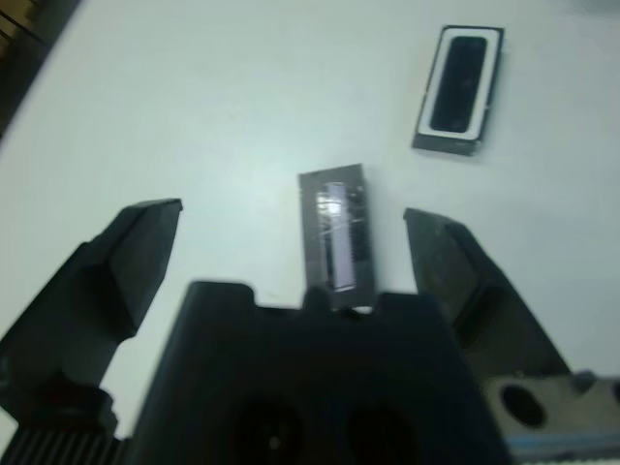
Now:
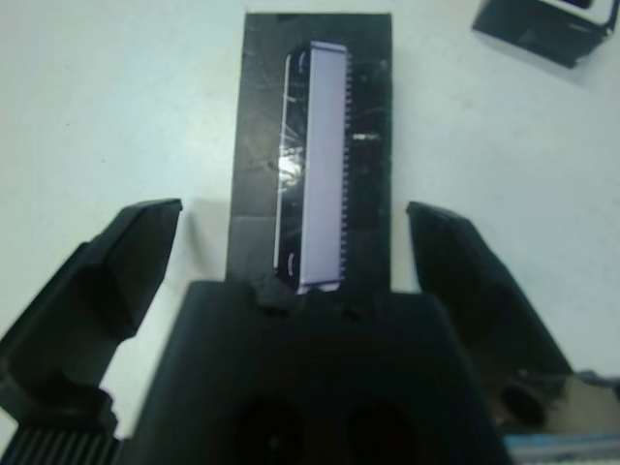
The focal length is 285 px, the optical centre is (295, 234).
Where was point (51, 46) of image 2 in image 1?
[206, 191]
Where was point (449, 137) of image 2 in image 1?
[405, 206]
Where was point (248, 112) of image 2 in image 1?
[305, 216]
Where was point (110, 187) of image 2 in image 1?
[245, 255]
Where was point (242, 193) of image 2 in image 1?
[307, 251]
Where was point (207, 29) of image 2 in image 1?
[278, 173]
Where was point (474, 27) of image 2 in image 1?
[412, 146]
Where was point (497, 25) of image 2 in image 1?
[424, 145]
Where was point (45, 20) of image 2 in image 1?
[199, 178]
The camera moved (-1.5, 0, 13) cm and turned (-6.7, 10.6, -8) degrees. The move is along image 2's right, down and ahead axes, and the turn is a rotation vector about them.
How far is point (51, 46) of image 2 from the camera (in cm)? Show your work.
Match in image 1: (206, 191)
Lens distortion: too large to triangulate
Depth by eye: about 13.6 cm
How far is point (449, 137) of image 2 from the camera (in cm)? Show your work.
Match in image 1: (405, 206)
Lens distortion: small
Corrected for the turn = (405, 206) rotated by (6.7, -10.6, 8) degrees = (354, 186)
Shift in x = 354 - 449 = -95 px
Pixels from centre = 354 - 295 = 59 px
Depth = (focal length * move right - pixels from centre * move ahead) / shift = (285 * (-1.5) - 59 * 13) / (-95) = (-427.5 - 767) / (-95) = -1194.5 / (-95) = 12.6 cm
